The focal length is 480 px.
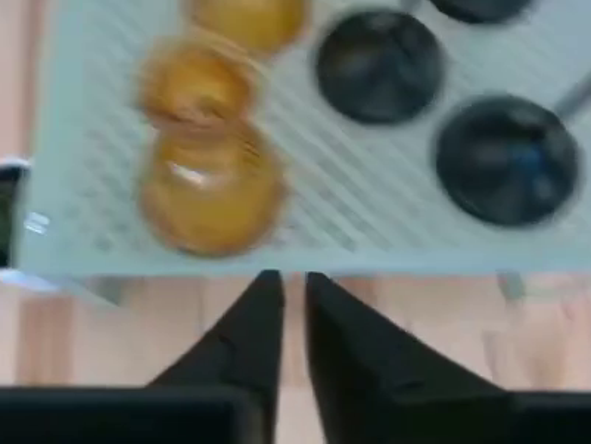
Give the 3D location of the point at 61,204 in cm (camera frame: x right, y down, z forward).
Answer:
(-10.9, -0.8, 21.3)

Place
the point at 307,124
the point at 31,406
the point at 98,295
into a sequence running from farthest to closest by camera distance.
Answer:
1. the point at 98,295
2. the point at 307,124
3. the point at 31,406

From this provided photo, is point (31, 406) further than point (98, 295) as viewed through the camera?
No

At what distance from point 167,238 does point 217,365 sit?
15.2 centimetres

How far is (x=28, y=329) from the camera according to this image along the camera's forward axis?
0.32 meters

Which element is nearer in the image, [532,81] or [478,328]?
[532,81]

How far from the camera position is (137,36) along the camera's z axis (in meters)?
0.24

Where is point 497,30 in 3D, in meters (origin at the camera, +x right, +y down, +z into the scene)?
(0.107, -0.103, 0.263)

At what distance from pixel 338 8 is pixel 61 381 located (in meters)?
0.29

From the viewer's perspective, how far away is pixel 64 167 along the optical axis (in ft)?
0.71

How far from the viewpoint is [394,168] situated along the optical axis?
0.768 ft

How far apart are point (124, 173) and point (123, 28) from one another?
0.08 metres

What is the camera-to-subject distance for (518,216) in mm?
225

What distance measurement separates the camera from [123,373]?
0.32 m

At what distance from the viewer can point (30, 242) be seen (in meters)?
0.21

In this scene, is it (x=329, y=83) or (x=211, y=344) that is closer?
(x=211, y=344)

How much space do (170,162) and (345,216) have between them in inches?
3.40

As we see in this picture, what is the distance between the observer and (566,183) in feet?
0.74

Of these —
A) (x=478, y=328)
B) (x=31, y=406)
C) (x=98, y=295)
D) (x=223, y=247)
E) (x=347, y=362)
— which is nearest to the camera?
(x=31, y=406)

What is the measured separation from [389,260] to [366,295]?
0.458ft

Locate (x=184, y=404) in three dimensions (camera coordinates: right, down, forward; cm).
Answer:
(-0.8, 1.3, 3.5)

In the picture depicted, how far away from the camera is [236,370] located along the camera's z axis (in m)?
0.06

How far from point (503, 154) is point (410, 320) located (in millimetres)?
168
